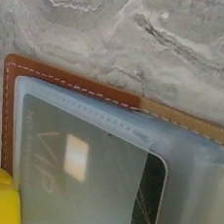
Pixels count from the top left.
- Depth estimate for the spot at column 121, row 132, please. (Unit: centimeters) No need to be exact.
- Roughly 9 cm from the viewpoint.
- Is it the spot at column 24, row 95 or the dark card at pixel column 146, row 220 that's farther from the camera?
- The farther one is the spot at column 24, row 95.
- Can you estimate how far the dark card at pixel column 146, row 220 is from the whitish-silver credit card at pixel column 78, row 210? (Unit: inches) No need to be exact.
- Straight line: 1 in.
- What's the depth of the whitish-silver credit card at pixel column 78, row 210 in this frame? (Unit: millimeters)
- It's about 104 mm away.
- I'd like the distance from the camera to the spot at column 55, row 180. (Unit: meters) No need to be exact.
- Maybe 0.11 m.
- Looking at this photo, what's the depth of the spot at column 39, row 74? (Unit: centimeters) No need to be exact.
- Close to 12 cm.
